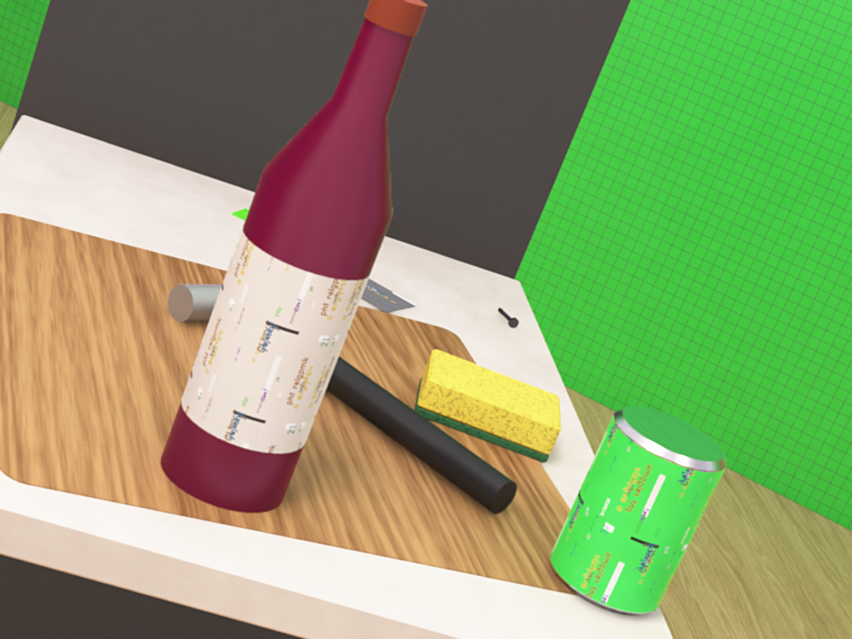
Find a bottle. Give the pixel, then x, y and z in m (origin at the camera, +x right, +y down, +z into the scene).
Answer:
(294, 284), at (-0.071, -0.019, 0.863)

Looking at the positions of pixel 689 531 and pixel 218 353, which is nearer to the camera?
pixel 218 353

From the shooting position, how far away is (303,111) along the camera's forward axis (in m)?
1.560

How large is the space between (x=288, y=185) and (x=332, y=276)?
5.4 centimetres

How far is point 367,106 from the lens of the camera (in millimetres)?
854

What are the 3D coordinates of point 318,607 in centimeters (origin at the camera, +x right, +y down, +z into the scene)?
(-5.8, 15.5, 86.2)

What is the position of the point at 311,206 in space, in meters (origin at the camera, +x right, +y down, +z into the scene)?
(-0.061, -0.060, 0.849)

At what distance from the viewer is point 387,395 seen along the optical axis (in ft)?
3.573

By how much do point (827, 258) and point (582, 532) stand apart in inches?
92.24

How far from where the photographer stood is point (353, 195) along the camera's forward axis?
2.802 ft

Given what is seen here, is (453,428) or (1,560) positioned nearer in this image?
(453,428)

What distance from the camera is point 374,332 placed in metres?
1.276

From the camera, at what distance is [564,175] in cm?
335.4

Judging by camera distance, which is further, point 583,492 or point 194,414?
point 583,492

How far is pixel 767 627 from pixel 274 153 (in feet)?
4.847

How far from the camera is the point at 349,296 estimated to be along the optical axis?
880 mm

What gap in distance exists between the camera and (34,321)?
41.29 inches

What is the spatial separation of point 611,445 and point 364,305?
1.370 feet

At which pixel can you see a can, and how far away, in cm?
(637, 510), 94.4 cm
